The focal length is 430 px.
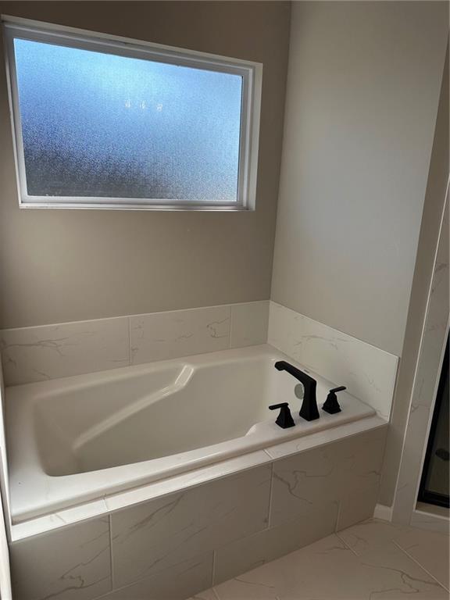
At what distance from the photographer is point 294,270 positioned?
2254 millimetres

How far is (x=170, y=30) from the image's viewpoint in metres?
1.86

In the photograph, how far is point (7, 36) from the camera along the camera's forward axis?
1659mm

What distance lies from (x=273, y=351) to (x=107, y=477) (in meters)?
1.23

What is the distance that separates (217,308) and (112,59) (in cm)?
124

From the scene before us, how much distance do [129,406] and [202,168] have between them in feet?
3.99

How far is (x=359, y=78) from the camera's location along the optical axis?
177 cm

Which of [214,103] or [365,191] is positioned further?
[214,103]

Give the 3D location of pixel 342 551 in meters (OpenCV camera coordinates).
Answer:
(0.48, 1.02, 1.76)

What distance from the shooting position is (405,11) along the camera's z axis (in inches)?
61.0

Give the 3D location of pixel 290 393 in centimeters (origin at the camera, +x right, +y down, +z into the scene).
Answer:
(32, 46, 213)

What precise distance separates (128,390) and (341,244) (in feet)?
3.92

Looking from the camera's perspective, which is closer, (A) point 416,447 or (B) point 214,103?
(A) point 416,447

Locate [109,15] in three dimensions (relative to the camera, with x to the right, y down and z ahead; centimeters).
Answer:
(-46, -114, 173)

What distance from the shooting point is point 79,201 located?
1.92 meters

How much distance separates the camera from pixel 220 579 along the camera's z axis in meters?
1.59

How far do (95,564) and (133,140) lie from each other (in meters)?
1.66

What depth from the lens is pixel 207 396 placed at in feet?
7.22

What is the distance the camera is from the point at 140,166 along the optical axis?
2020 millimetres

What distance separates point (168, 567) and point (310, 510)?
60 centimetres

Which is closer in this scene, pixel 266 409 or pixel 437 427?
pixel 437 427
